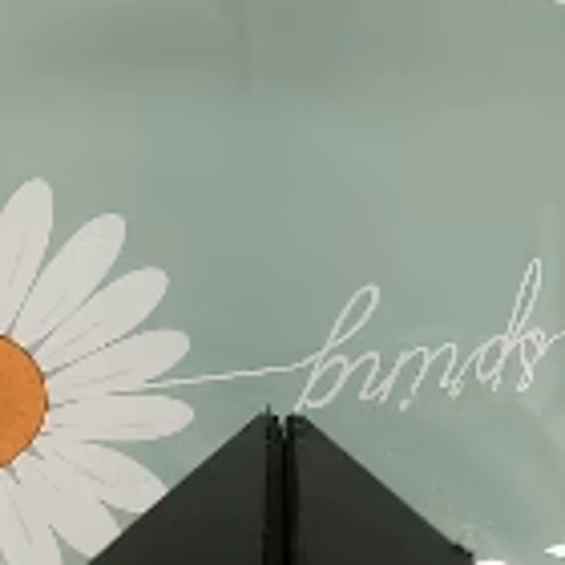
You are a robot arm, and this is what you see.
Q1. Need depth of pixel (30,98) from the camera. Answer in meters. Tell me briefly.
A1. From where the picture was taken, pixel (30,98) is about 0.249 m away.

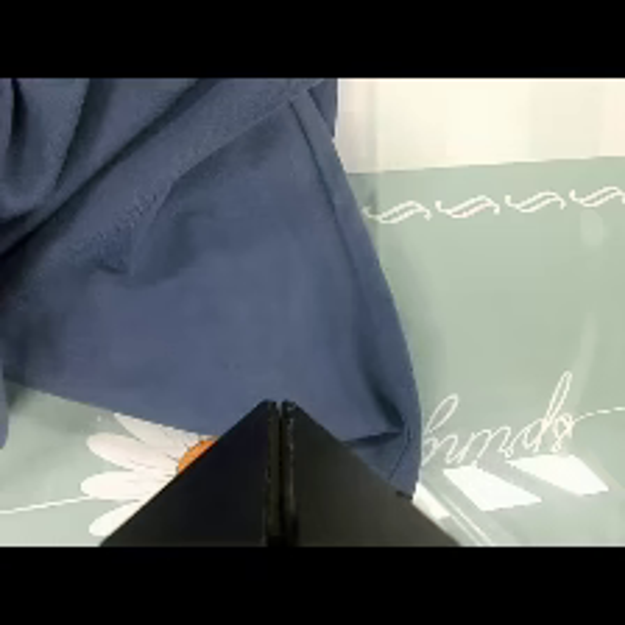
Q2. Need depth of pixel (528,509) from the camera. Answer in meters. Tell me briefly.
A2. From where the picture was taken, pixel (528,509) is about 0.362 m away.

